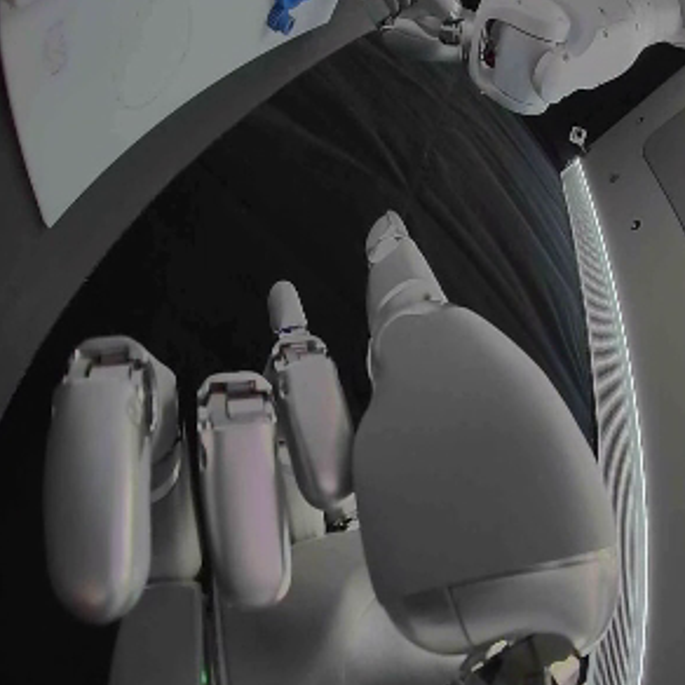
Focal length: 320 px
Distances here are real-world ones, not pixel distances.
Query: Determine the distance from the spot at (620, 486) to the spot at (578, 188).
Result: 2.300 meters
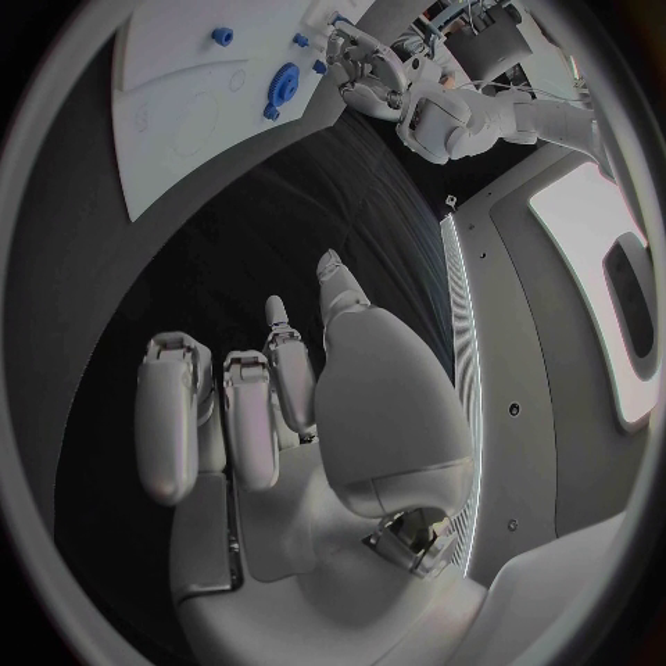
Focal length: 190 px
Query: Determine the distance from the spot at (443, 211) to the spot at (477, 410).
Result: 2.797 meters
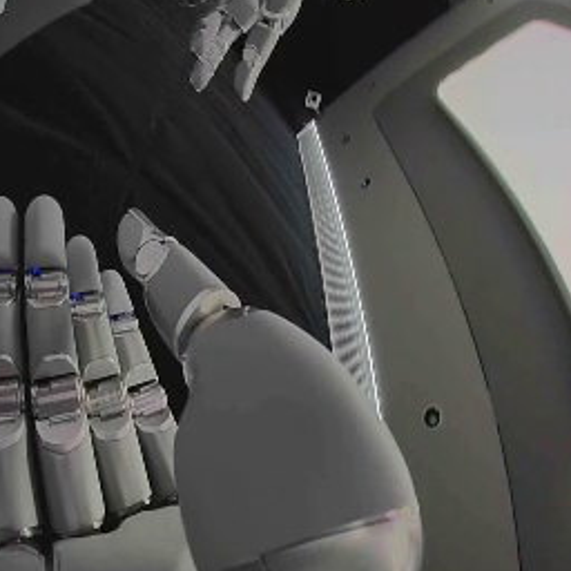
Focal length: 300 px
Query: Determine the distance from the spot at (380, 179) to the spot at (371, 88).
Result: 1.155 meters
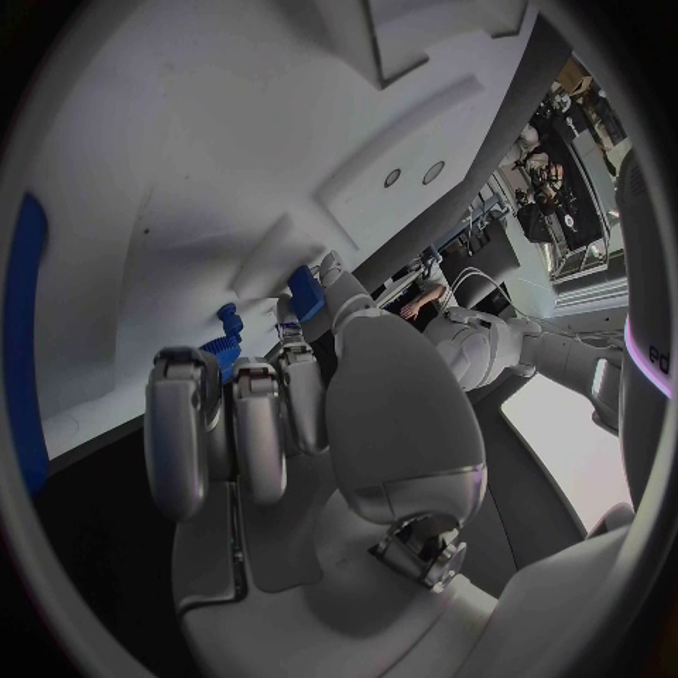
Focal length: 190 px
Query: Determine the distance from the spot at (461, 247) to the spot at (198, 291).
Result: 1.581 meters
